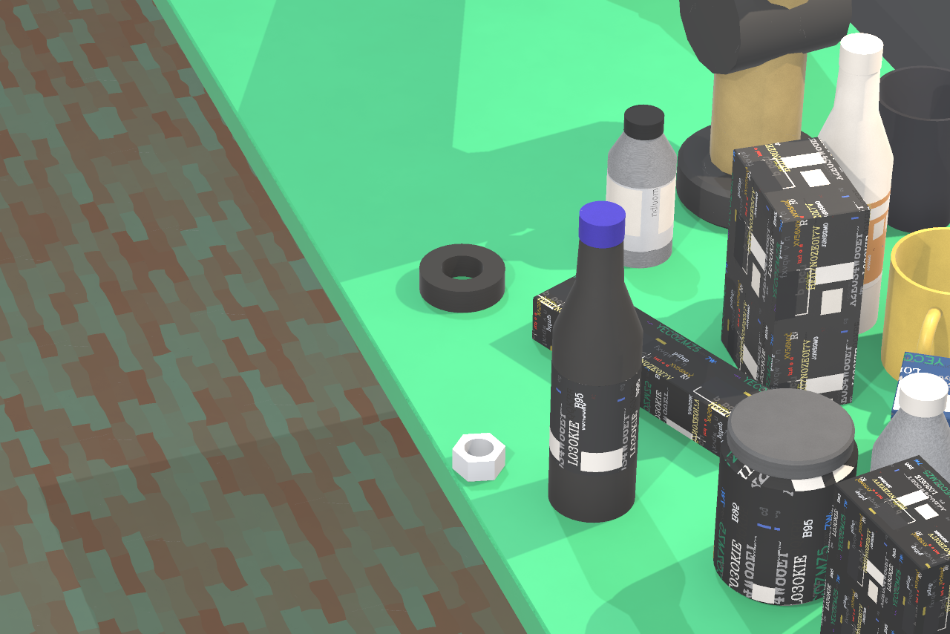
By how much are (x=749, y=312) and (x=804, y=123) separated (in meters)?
0.368

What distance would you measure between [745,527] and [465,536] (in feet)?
4.654

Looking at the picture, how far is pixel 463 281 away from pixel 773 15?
0.993ft

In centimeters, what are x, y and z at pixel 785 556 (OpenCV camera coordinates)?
(20.1, 15.5, 203.0)

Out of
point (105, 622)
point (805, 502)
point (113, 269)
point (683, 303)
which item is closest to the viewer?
point (805, 502)

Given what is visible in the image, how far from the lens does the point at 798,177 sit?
2.182 meters

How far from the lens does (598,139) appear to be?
99.81 inches

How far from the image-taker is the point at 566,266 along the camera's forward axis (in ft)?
7.825

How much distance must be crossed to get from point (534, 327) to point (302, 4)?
53.5 centimetres

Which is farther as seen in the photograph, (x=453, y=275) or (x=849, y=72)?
(x=453, y=275)

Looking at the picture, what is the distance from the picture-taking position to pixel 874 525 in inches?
73.71

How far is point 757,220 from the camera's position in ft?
7.170

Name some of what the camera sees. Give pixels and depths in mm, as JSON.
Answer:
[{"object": "bottle", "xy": [643, 186], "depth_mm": 2342}, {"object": "nut", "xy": [479, 456], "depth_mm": 2162}]

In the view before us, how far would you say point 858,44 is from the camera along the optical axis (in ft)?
7.232

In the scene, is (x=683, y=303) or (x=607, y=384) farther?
(x=683, y=303)

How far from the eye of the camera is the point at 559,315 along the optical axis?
207.1 centimetres

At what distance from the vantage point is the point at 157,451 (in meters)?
3.553

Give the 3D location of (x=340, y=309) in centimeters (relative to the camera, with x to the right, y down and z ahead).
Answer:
(-10.2, -0.5, 237.2)
